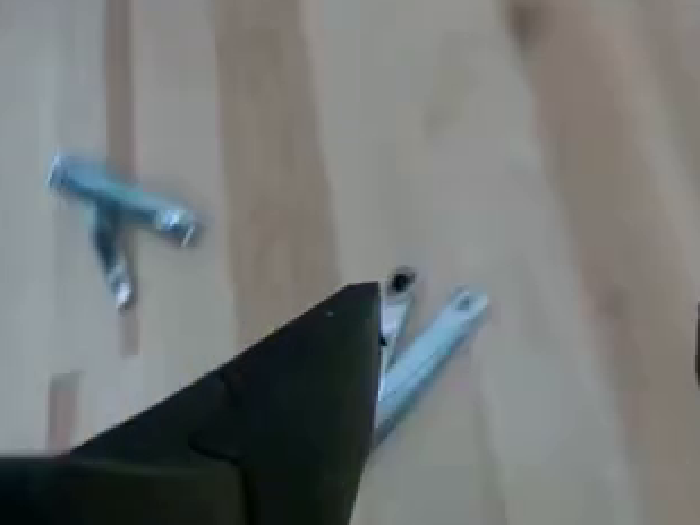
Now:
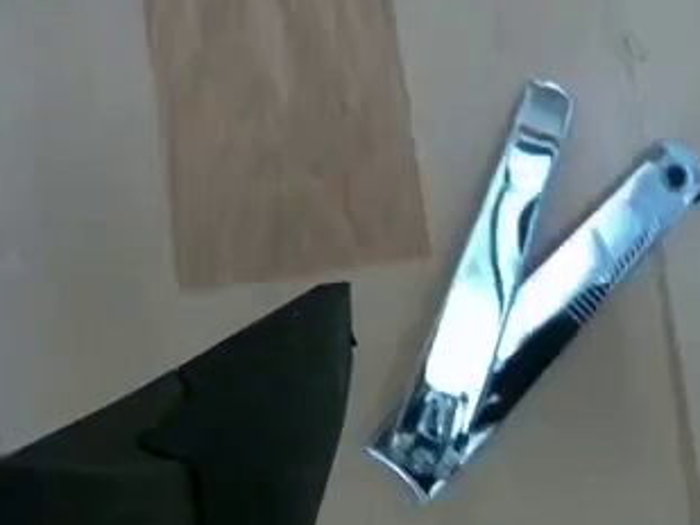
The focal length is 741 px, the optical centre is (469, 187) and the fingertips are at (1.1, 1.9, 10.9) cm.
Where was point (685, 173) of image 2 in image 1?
[471, 300]
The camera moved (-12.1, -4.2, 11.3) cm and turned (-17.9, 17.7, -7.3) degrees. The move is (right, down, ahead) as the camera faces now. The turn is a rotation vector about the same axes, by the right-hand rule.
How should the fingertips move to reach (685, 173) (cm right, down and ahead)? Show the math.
Match in image 1: (471, 300)
Lens distortion: small
Corrected for the turn = (471, 300) rotated by (17.9, -17.7, 7.3) degrees = (233, 49)
Parallax in x = 233 − 685 = -452 px
Pixels from centre = 233 − 469 = -236 px
Depth = (focal length × move right − pixels from centre × move ahead) / parallax = (741 × (-12.1) − (-236) × 11.3) / (-452) = (-8966.1 − (-2666.8)) / (-452) = -6299.3 / (-452) = 13.9 cm
Right of the camera = (x − centre x) × depth / focal length = (685 − 469) × 13.9 / 741 = 4.1 cm
Down from the camera = (y − centre y) × depth / focal length = (173 − 187) × 13.9 / 741 = -0.3 cm
Offset = (right, down, depth) − fingertips = (4.1, -0.3, 13.9) − (1.1, 1.9, 10.9) = (3.0, -2.2, 3.0) cm
Between the fingers? no
